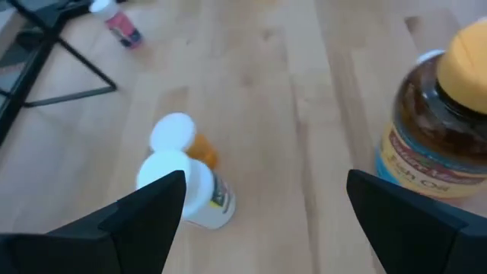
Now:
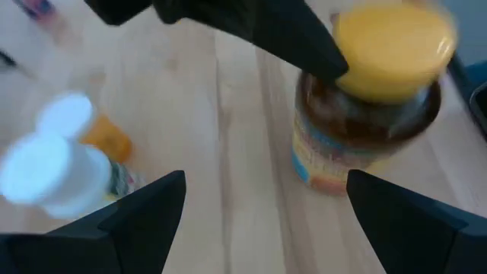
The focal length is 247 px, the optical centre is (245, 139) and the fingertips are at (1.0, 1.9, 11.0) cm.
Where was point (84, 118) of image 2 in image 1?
[189, 133]
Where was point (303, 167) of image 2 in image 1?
[395, 179]
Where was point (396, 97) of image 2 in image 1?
out of view
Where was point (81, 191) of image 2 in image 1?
[193, 199]
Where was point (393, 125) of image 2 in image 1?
out of view
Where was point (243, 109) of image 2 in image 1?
[321, 123]
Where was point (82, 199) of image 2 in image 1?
[193, 206]
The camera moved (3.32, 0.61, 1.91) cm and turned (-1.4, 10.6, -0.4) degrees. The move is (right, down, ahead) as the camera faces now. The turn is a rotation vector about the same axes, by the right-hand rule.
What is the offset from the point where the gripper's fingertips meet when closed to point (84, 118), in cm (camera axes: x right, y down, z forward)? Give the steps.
Match in image 1: (189, 133)
Lens distortion: small
Without the rotation = (189, 133) rotated by (1.4, -10.6, 0.4) degrees = (138, 126)
Parallax in x = 138 - 84 = 54 px
Pixels from centre = 138 - 245 = -107 px
Depth = (focal length · move right - pixels from centre · move ahead) / parallax = (247 · 3.32 - (-107) · 1.91) / 54 = (820.04 - (-204.37)) / 54 = 1024.41 / 54 = 19.0 cm
Right of the camera = (x - centre x) · depth / focal length = (84 - 245) · 19.0 / 247 = -12.4 cm
Down from the camera = (y - centre y) · depth / focal length = (118 - 139) · 19.0 / 247 = -1.6 cm
Offset = (right, down, depth) - fingertips = (-12.4, -1.6, 19.0) - (1.0, 1.9, 11.0) = (-13.4, -3.5, 8.0) cm
Would the fingertips close on that exact spot? no
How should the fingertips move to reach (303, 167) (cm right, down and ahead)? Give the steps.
Match in image 1: (395, 179)
Lens distortion: small
Without the rotation = (395, 179) rotated by (1.4, -10.6, 0.4) degrees = (338, 170)
Parallax in x = 338 - 303 = 35 px
Pixels from centre = 338 - 245 = 93 px
Depth = (focal length · move right - pixels from centre · move ahead) / parallax = (247 · 3.32 - 93 · 1.91) / 35 = (820.04 - 177.63) / 35 = 642.41 / 35 = 18.4 cm
Right of the camera = (x - centre x) · depth / focal length = (303 - 245) · 18.4 / 247 = 4.3 cm
Down from the camera = (y - centre y) · depth / focal length = (167 - 139) · 18.4 / 247 = 2.1 cm
Offset = (right, down, depth) - fingertips = (4.3, 2.1, 18.4) - (1.0, 1.9, 11.0) = (3.3, 0.2, 7.4) cm
Would the fingertips close on that exact spot? no
